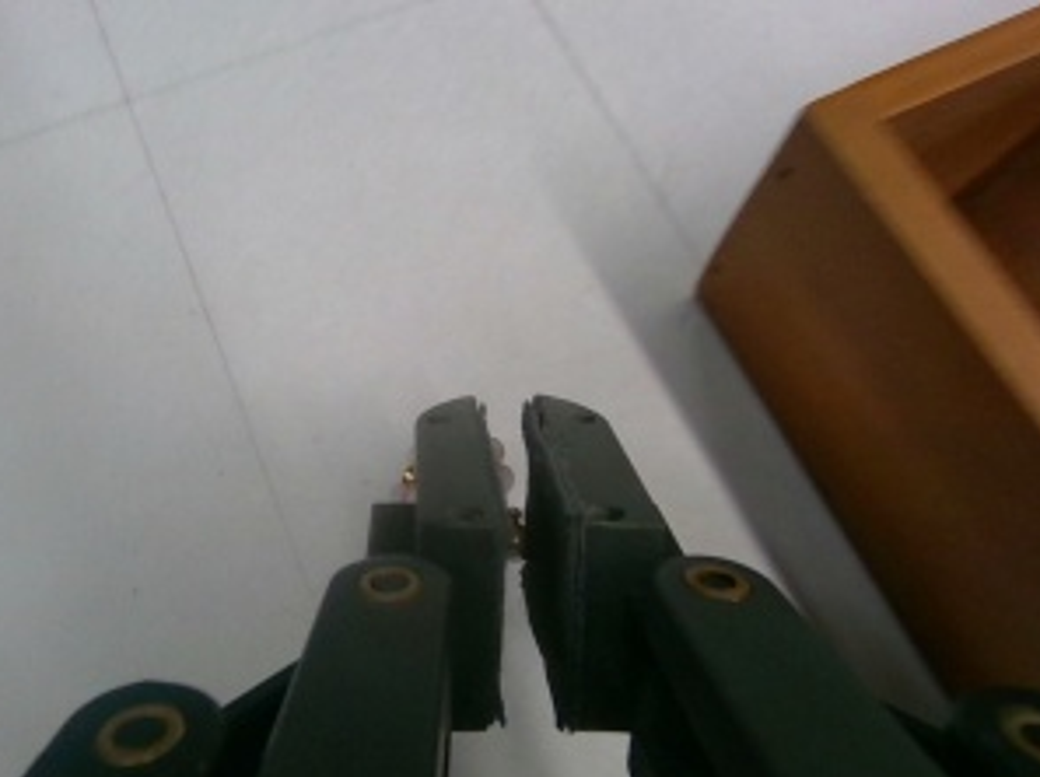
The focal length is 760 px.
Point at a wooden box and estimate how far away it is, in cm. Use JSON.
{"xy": [940, 288], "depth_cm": 8.9}
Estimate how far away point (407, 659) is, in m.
0.060
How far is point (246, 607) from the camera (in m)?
0.128
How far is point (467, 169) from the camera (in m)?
0.156
